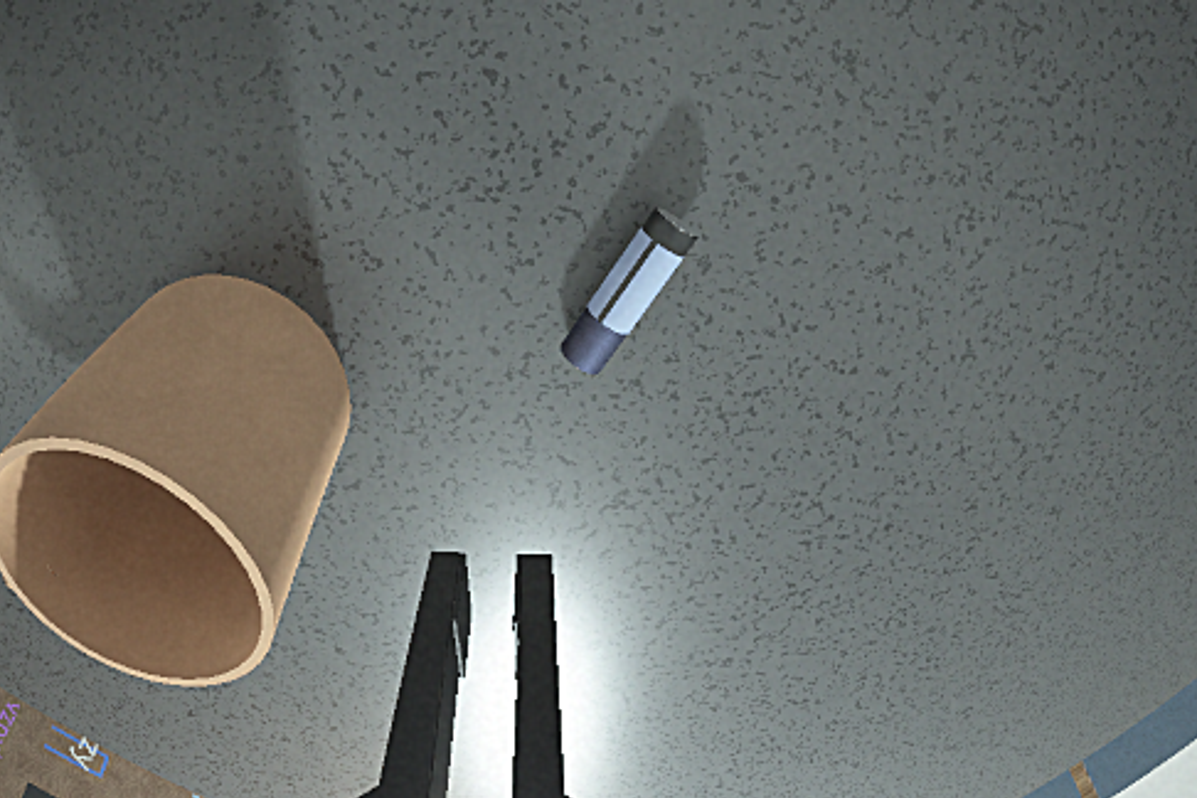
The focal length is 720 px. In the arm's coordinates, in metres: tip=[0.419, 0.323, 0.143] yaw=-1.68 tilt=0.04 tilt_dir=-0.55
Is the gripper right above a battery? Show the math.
Battery: at (626, 291)
Spot straight below the gripper: (513, 332)
Offset right in the image ≈ 0.031 m
Offset up in the image ≈ 0.020 m
Image right, in the arm's axes = (cos(yaw), sin(yaw)) = (cos(-1.68), sin(-1.68)) = (-0.109, -0.994)
Image up, in the arm's axes = (-sin(yaw), cos(yaw)) = (0.994, -0.109)
Move = offset right * image right + offset up * image up = 0.031 * (-0.109, -0.994) + 0.020 * (0.994, -0.109) = (0.017, -0.033) m
New position = tip + move = (0.419, 0.323) + (0.017, -0.033) = (0.436, 0.290) m
Length of the move = sqrt(0.017^2 + (-0.033)^2) = 0.037 m
Lined up (within 0.02 m)? 0.037 >= 0.02, so no
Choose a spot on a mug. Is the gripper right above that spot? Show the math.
Mug: at (210, 434)
Spot straight below the gripper: (513, 332)
Offset right in the image ≈ -0.066 m
Offset up in the image ≈ 0.010 m (measured parallel to the ground, though from here the point appears below the landing spot)
Image right, in the arm's axes = (cos(yaw), sin(yaw)) = (cos(-1.68), sin(-1.68)) = (-0.109, -0.994)
Image up, in the arm's axes = (-sin(yaw), cos(yaw)) = (0.994, -0.109)
Move = offset right * image right + offset up * image up = -0.066 * (-0.109, -0.994) + 0.010 * (0.994, -0.109) = (0.017, 0.065) m
New position = tip + move = (0.419, 0.323) + (0.017, 0.065) = (0.436, 0.388) m
Length of the move = sqrt(0.017^2 + 0.065^2) = 0.067 m
Lined up (within 0.02 m)? 0.067 >= 0.02, so no
